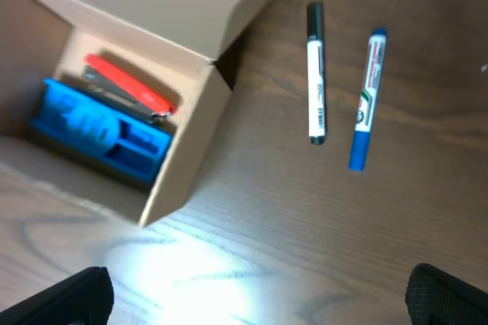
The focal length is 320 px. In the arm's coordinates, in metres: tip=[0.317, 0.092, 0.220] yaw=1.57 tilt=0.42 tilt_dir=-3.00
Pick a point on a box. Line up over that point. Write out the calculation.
Box: at (23, 40)
Spot straight below the gripper: (270, 203)
Gap right in the image ≈ -0.227 m
Gap up in the image ≈ 0.152 m
Image right, in the arm's axes = (cos(yaw), sin(yaw)) = (cos(1.57), sin(1.57)) = (0.001, 1.000)
Image up, in the arm's axes = (-sin(yaw), cos(yaw)) = (-1.000, 0.001)
Move = gap right × image right + gap up × image up = -0.227 × (0.001, 1.000) + 0.152 × (-1.000, 0.001) = (-0.152, -0.227) m
Goal = tip + move = (0.317, 0.092) + (-0.152, -0.227) = (0.165, -0.135) m
Length of the move = √((-0.152)² + (-0.227)²) = 0.273 m
Lined up already (within 0.02 m)? 0.273 ≥ 0.02, so no
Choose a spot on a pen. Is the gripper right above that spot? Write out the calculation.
Pen: at (313, 110)
Spot straight below the gripper: (270, 203)
Gap right in the image ≈ 0.042 m
Gap up in the image ≈ 0.093 m
Image right, in the arm's axes = (cos(yaw), sin(yaw)) = (cos(1.57), sin(1.57)) = (0.001, 1.000)
Image up, in the arm's axes = (-sin(yaw), cos(yaw)) = (-1.000, 0.001)
Move = gap right × image right + gap up × image up = 0.042 × (0.001, 1.000) + 0.093 × (-1.000, 0.001) = (-0.093, 0.042) m
Goal = tip + move = (0.317, 0.092) + (-0.093, 0.042) = (0.224, 0.134) m
Length of the move = √((-0.093)² + 0.042²) = 0.102 m
Lined up (within 0.02 m)? 0.102 ≥ 0.02, so no
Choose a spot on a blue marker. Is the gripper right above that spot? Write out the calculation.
Blue marker: at (378, 37)
Spot straight below the gripper: (270, 203)
Gap right in the image ≈ 0.103 m
Gap up in the image ≈ 0.163 m
Image right, in the arm's axes = (cos(yaw), sin(yaw)) = (cos(1.57), sin(1.57)) = (0.001, 1.000)
Image up, in the arm's axes = (-sin(yaw), cos(yaw)) = (-1.000, 0.001)
Move = gap right × image right + gap up × image up = 0.103 × (0.001, 1.000) + 0.163 × (-1.000, 0.001) = (-0.163, 0.103) m
Goal = tip + move = (0.317, 0.092) + (-0.163, 0.103) = (0.154, 0.195) m
Length of the move = √((-0.163)² + 0.103²) = 0.193 m
Lined up (within 0.02 m)? 0.193 ≥ 0.02, so no
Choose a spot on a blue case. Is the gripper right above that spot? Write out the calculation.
Blue case: at (88, 126)
Spot straight below the gripper: (270, 203)
Gap right in the image ≈ -0.179 m
Gap up in the image ≈ 0.076 m
Image right, in the arm's axes = (cos(yaw), sin(yaw)) = (cos(1.57), sin(1.57)) = (0.001, 1.000)
Image up, in the arm's axes = (-sin(yaw), cos(yaw)) = (-1.000, 0.001)
Move = gap right × image right + gap up × image up = -0.179 × (0.001, 1.000) + 0.076 × (-1.000, 0.001) = (-0.076, -0.179) m
Goal = tip + move = (0.317, 0.092) + (-0.076, -0.179) = (0.241, -0.087) m
Length of the move = √((-0.076)² + (-0.179)²) = 0.194 m
Lined up (within 0.02 m)? 0.194 ≥ 0.02, so no
